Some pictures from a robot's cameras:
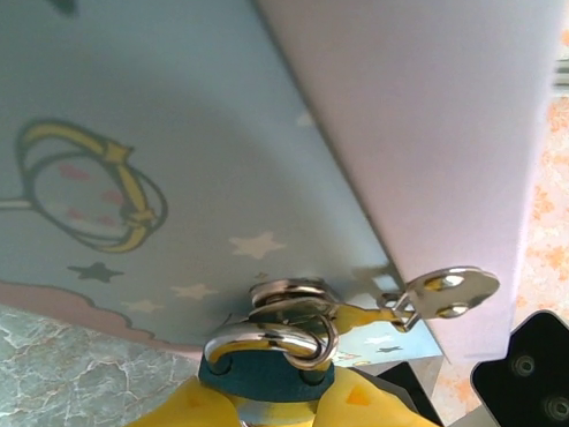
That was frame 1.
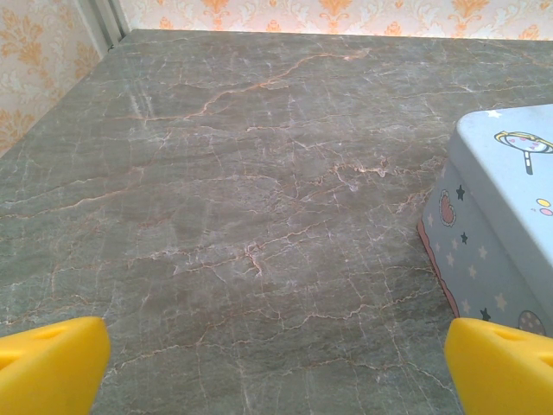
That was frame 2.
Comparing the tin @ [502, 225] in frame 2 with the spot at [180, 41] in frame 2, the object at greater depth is the spot at [180, 41] in frame 2.
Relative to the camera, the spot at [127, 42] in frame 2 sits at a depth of 15.7 inches.
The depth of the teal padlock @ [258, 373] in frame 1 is 3.4 inches.
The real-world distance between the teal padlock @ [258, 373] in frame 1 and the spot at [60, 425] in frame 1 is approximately 4.7 inches.
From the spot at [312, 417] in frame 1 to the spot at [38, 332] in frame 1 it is 4.5 inches.
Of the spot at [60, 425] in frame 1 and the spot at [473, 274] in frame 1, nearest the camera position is the spot at [473, 274] in frame 1.
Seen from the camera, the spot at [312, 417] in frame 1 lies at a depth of 2.9 inches.
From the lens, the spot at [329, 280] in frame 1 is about 2.9 inches away.
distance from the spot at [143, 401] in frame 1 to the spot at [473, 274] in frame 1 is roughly 6.6 inches
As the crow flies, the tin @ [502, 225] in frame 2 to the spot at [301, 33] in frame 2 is 14.3 inches.
